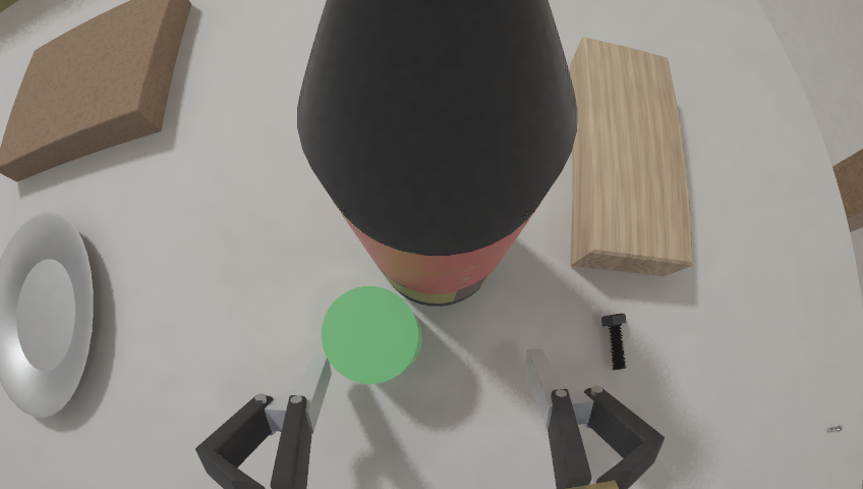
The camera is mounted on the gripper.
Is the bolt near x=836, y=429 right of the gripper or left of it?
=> Confirmed: right.
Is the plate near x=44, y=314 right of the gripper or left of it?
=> Confirmed: left.
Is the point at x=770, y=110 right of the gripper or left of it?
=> Confirmed: right.
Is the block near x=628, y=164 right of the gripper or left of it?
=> Confirmed: right.
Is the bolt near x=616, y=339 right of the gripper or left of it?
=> Confirmed: right.
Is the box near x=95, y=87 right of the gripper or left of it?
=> Confirmed: left.
